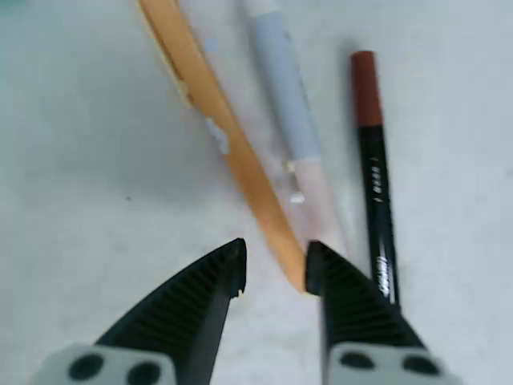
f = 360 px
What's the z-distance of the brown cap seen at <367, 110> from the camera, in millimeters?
140 mm

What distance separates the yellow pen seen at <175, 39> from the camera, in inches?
5 in

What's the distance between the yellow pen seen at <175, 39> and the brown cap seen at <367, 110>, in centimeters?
8 cm

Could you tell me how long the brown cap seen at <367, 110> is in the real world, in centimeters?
3 cm

